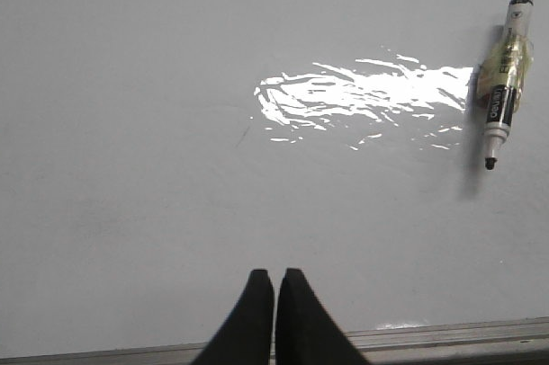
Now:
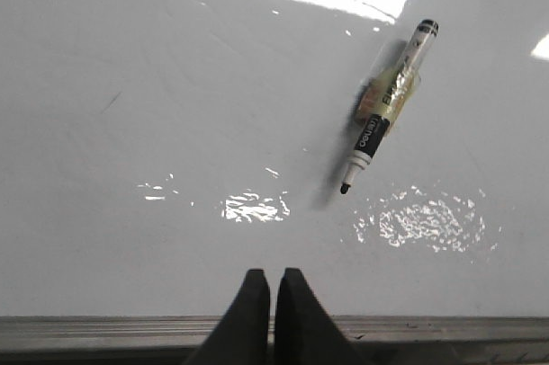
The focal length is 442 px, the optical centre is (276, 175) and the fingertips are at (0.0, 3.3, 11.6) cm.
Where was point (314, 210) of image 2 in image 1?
[463, 202]
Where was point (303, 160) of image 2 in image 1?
[436, 154]
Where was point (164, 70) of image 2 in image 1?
[281, 102]
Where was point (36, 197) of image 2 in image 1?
[194, 227]
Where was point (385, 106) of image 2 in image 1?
[505, 75]
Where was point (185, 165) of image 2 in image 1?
[318, 179]
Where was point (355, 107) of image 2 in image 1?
[473, 93]
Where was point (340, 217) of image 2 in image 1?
[496, 204]
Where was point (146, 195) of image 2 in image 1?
[288, 211]
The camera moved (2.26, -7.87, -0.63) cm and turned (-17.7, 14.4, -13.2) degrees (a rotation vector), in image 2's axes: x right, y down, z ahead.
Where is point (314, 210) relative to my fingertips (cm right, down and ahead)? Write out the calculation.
Match in image 1: (463, 202)
Lens distortion: small
With the camera's turn undone = (463, 202) rotated by (17.7, -14.4, 13.2) degrees = (349, 95)
Parallax in y = 95 − 210 = -115 px
Pixels from centre = 95 − 175 = -80 px
Depth = (focal length × move down − pixels from centre × move ahead) / parallax = (442 × (-7.87) − (-80) × (-0.63)) / (-115) = (-3478.54 − 50.4) / (-115) = -3528.94 / (-115) = 30.7 cm
Right of the camera = (x − centre x) × depth / focal length = (314 − 276) × 30.7 / 442 = 2.6 cm
Down from the camera = (y − centre y) × depth / focal length = (210 − 175) × 30.7 / 442 = 2.4 cm
Offset = (right, down, depth) − fingertips = (2.6, 2.4, 30.7) − (0.0, 3.3, 11.6) = (2.6, -0.9, 19.1) cm
Would the fingertips close on that exact spot? no
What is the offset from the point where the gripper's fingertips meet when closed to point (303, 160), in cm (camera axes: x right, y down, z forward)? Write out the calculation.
Match in image 1: (436, 154)
Lens distortion: small
With the camera's turn undone = (436, 154) rotated by (17.7, -14.4, 13.2) degrees = (340, 42)
Parallax in y = 42 − 160 = -118 px
Pixels from centre = 42 − 175 = -133 px
Depth = (focal length × move down − pixels from centre × move ahead) / parallax = (442 × (-7.87) − (-133) × (-0.63)) / (-118) = (-3478.54 − 83.79) / (-118) = -3562.33 / (-118) = 30.2 cm
Right of the camera = (x − centre x) × depth / focal length = (303 − 276) × 30.2 / 442 = 1.8 cm
Down from the camera = (y − centre y) × depth / focal length = (160 − 175) × 30.2 / 442 = -1.0 cm
Offset = (right, down, depth) − fingertips = (1.8, -1.0, 30.2) − (0.0, 3.3, 11.6) = (1.8, -4.3, 18.6) cm
Would the fingertips close on that exact spot? no
